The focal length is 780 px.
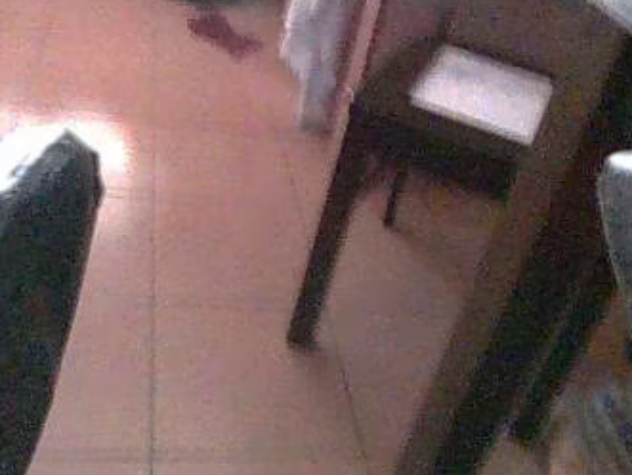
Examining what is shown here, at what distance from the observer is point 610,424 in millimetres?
977

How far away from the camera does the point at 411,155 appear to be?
3.095ft

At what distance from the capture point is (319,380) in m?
1.147

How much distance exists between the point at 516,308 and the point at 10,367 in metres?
0.657

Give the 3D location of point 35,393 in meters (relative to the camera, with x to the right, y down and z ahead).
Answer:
(-0.029, 0.016, 0.082)

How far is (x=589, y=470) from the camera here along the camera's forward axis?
1005mm

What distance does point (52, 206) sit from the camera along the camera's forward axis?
0.083m

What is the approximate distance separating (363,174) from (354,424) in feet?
1.148

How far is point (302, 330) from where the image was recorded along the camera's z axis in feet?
3.813

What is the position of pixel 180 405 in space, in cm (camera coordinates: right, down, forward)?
(-17.9, 21.9, 105.7)

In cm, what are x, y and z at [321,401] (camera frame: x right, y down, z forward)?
(0.8, 22.6, 111.9)

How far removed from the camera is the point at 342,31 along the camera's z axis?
5.017 ft

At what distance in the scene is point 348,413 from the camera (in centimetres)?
111.5

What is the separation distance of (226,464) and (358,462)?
0.566ft

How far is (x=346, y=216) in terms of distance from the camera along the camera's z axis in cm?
104.1
